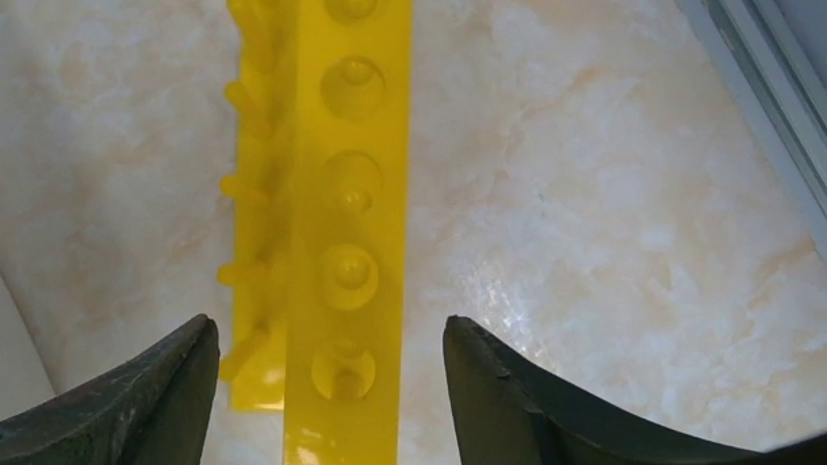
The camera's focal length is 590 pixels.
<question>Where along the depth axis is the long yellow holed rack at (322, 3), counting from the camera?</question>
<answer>197 millimeters</answer>
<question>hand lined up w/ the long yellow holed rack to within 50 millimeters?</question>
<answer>Yes</answer>
